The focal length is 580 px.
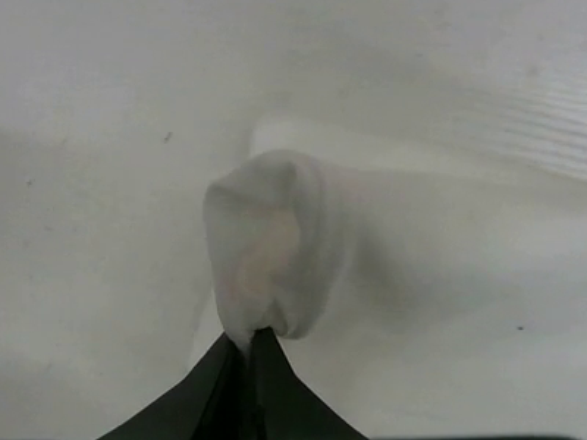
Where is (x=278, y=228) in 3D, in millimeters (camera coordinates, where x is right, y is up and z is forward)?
(-6, -3, 226)

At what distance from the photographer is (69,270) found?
271 mm

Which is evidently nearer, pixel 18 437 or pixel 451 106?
pixel 451 106

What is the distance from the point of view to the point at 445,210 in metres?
0.22

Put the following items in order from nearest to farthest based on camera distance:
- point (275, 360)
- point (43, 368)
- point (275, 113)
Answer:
point (275, 360) → point (275, 113) → point (43, 368)

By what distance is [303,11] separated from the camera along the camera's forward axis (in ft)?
0.78

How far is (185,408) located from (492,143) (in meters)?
0.17

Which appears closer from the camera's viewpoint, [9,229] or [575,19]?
[575,19]

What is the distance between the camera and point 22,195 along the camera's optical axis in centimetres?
27.8

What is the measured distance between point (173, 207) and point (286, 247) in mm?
63

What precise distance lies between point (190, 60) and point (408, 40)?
0.09 metres

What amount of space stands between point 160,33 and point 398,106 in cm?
10.9

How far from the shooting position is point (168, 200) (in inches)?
10.07

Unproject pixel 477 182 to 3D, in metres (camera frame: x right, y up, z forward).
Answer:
(0.068, 0.013, 0.217)

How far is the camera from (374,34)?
230 millimetres

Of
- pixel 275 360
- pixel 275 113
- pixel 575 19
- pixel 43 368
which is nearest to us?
pixel 275 360

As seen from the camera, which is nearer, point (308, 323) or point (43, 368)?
point (308, 323)

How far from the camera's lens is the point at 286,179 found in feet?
0.77

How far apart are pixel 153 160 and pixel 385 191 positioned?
10.4 cm

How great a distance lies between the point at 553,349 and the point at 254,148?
14.0 centimetres

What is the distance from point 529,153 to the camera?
8.46 inches

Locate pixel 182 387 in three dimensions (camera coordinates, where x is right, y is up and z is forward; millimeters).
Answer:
(-20, -30, 101)

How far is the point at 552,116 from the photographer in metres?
0.21
